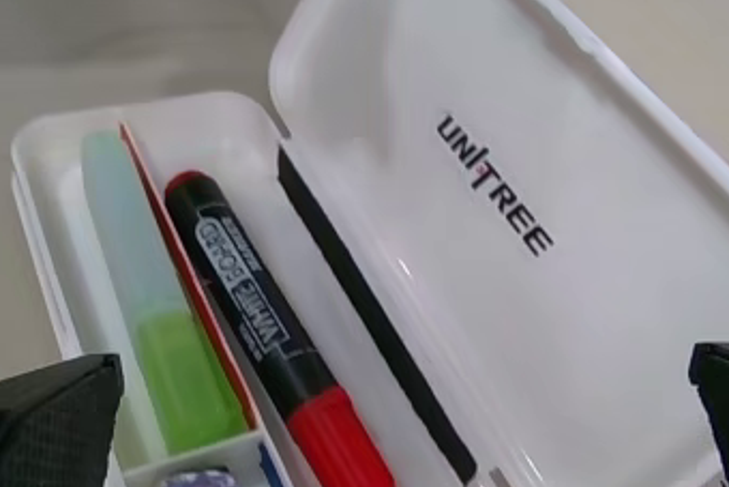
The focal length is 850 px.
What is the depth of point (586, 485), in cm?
19.5
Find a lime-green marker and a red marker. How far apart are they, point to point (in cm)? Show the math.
Lime-green marker: at (194, 400), depth ≈ 20.2 cm
Red marker: at (303, 389), depth ≈ 21.3 cm
Difference in the image plane ≈ 2.6 cm
Depth difference = 21.3 - 20.2 = 1.1 cm
Straight-line distance = √(difference in the image plane² + depth difference²) = √(2.6² + 1.1²) = 2.8 cm
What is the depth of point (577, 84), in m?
0.196
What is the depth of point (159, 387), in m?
0.206
